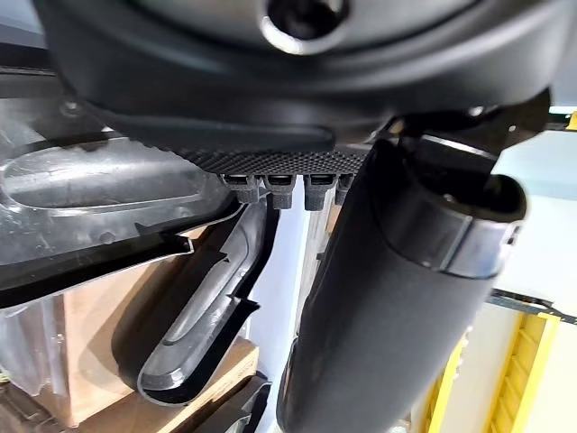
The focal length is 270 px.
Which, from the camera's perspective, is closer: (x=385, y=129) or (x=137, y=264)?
(x=385, y=129)

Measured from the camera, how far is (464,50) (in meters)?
0.04

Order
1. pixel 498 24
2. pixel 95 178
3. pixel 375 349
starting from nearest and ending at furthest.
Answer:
1. pixel 498 24
2. pixel 375 349
3. pixel 95 178

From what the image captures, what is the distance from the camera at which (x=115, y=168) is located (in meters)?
0.21

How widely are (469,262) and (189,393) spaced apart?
349 mm

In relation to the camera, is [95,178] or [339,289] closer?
[339,289]

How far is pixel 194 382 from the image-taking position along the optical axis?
32.1 centimetres

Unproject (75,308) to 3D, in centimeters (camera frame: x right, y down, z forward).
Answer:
(-17.7, 6.3, 21.3)

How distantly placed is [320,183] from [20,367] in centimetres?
29.5

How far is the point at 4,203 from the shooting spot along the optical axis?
0.16 metres

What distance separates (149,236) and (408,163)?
23.9cm

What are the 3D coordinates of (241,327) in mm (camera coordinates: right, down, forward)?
(-83, 134, 369)

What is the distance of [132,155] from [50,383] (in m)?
0.21

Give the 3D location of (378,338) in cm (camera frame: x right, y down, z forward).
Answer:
(1.8, 2.7, 6.6)

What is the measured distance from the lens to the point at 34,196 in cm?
17.2

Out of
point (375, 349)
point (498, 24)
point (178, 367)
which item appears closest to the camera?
point (498, 24)

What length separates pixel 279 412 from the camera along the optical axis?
10.6cm

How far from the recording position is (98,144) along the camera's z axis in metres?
0.19

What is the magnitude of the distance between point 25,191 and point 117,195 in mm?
53

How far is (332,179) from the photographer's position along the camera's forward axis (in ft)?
0.44

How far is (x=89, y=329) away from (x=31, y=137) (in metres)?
0.15

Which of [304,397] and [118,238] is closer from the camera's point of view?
[304,397]

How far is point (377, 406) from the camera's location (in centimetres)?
7.8
